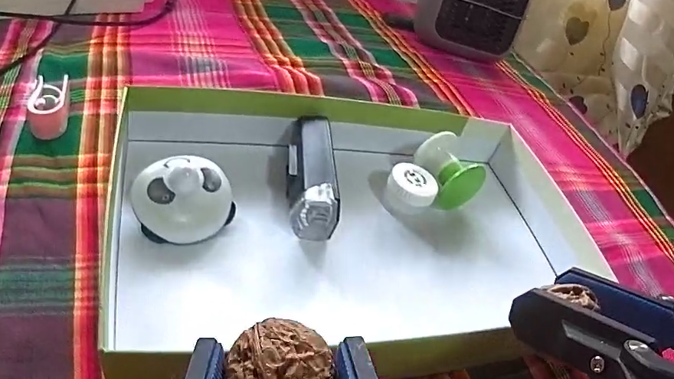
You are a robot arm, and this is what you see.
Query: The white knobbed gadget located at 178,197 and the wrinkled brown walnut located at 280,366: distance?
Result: 4.3 inches
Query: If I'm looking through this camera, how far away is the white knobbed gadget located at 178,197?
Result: 7.8 inches
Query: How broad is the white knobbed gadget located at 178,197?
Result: 1.7 inches
